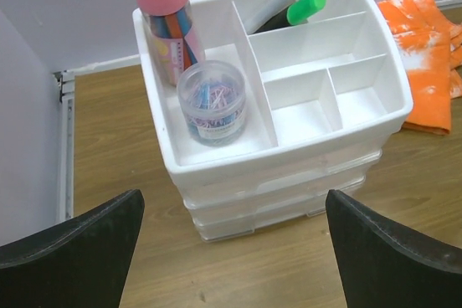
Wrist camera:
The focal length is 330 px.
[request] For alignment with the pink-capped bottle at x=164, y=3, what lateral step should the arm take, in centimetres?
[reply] 5.9 cm left
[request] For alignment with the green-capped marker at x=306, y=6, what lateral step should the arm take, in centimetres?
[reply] 6.0 cm right
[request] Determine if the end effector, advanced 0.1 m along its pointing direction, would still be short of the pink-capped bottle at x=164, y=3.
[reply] Yep
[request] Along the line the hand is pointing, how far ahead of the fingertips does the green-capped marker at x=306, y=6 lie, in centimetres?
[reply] 21.3 cm
